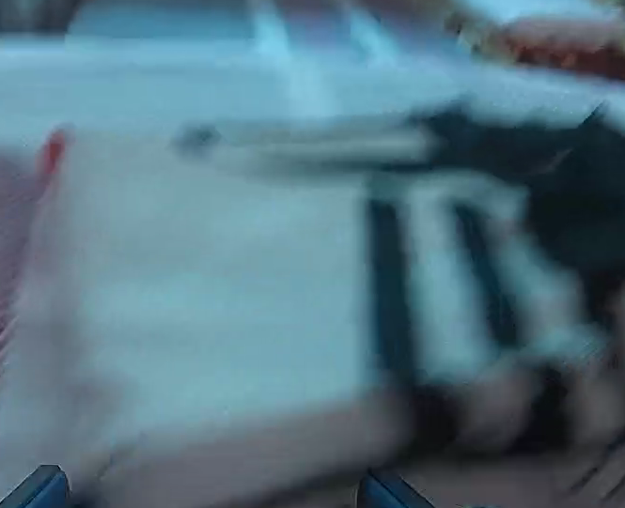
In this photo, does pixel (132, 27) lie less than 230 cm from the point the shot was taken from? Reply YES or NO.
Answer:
YES
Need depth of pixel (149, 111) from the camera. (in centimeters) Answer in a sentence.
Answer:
The range from the camera to pixel (149, 111) is 33.2 cm.
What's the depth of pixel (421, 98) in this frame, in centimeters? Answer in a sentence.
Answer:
The camera sees pixel (421, 98) at a depth of 37.4 cm.
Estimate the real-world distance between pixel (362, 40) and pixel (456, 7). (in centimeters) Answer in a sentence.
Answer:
The vector from pixel (362, 40) to pixel (456, 7) has a length of 24.1 cm.
